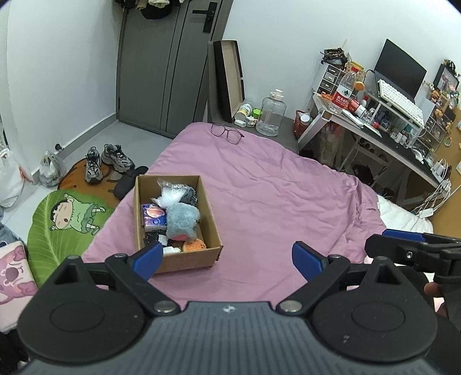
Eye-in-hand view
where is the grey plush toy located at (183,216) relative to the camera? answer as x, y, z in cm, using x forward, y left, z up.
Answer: (42.7, 9.1, -4.9)
